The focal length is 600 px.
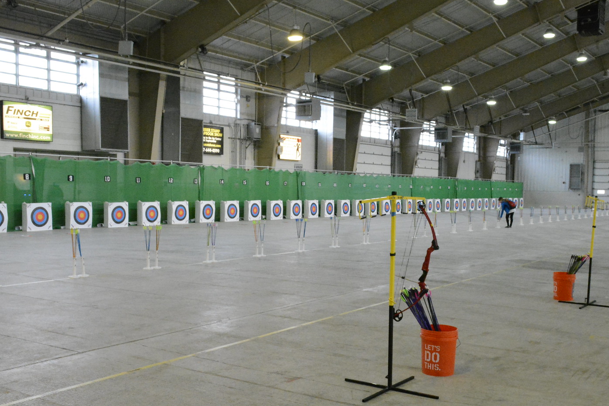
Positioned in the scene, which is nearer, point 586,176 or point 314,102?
point 314,102

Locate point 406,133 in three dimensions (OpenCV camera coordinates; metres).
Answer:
(7.88, -5.30, 46.61)

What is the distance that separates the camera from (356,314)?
29.6 ft

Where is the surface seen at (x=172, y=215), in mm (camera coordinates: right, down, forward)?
(-6073, 592, 28073)

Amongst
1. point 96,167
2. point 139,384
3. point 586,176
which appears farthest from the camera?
point 586,176

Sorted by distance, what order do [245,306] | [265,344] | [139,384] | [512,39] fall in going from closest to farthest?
[139,384]
[265,344]
[245,306]
[512,39]

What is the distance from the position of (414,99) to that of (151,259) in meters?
31.6

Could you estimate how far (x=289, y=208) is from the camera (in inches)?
1341

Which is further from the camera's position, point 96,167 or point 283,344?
point 96,167

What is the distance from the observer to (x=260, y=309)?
9251 millimetres

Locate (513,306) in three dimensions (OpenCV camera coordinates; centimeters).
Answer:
(342, 170, 971)

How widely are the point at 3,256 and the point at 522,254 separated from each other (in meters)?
14.1

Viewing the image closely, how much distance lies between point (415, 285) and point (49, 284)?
6.92m

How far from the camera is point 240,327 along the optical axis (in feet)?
26.6

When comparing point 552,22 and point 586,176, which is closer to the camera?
point 552,22

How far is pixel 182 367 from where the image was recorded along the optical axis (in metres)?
6.24

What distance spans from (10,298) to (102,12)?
62.4ft

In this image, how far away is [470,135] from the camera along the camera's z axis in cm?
5720

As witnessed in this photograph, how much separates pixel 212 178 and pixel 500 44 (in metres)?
19.3

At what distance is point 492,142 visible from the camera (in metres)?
56.0

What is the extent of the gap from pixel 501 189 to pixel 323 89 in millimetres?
26191

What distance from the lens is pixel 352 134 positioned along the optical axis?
4021cm

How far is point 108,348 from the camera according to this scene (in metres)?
6.96
